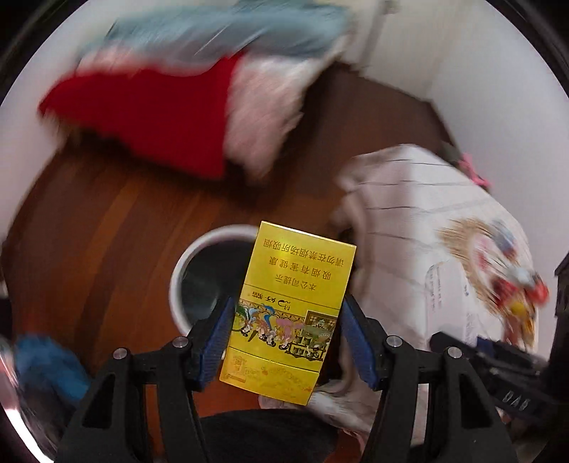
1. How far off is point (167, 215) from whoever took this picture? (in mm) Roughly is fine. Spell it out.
Seven hundred thirty-six millimetres.
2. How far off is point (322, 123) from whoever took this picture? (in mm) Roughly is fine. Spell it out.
One thousand one hundred thirty-nine millimetres.
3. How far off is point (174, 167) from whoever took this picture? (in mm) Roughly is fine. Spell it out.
Eight hundred forty millimetres.
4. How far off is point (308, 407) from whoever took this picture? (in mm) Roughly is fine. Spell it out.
Two hundred ninety-three millimetres.
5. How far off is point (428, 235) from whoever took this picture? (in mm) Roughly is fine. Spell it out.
Three hundred four millimetres.
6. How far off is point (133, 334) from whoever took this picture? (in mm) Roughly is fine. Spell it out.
Five hundred thirty-three millimetres.
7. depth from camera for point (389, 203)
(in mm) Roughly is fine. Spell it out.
Four hundred six millimetres.
